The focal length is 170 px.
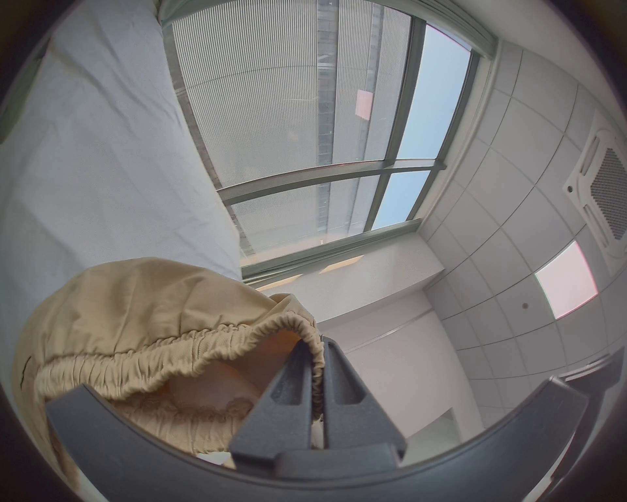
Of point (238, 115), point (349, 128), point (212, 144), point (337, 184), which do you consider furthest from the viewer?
point (337, 184)

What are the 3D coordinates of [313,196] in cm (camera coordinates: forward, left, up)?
(158.8, -0.3, 52.7)

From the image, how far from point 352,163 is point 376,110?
1.732 feet

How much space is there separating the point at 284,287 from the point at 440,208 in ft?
7.975

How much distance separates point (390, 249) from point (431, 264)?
723 millimetres

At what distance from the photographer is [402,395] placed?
1855 mm

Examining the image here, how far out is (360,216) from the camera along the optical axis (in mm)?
2158

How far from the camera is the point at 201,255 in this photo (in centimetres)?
68.8

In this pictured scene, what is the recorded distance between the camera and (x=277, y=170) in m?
1.346

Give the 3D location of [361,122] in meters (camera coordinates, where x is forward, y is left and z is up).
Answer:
(1.184, -0.412, 1.088)

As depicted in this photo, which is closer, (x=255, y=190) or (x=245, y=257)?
(x=255, y=190)

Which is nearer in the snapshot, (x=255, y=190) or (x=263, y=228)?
(x=255, y=190)

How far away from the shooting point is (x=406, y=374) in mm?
2036

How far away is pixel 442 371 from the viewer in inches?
77.85

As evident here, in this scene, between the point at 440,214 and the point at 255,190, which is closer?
the point at 255,190

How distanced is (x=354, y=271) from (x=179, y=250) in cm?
203.6

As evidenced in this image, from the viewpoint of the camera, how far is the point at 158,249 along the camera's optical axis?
0.402m

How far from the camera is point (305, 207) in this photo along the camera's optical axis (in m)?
1.665

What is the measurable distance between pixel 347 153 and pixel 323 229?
930 mm

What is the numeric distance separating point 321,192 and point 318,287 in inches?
45.32

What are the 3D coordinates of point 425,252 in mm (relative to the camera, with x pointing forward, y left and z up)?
(2414, -1791, -21)

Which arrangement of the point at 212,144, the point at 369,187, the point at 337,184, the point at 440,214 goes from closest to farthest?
the point at 212,144 < the point at 337,184 < the point at 369,187 < the point at 440,214

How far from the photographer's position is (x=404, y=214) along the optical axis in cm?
249.6
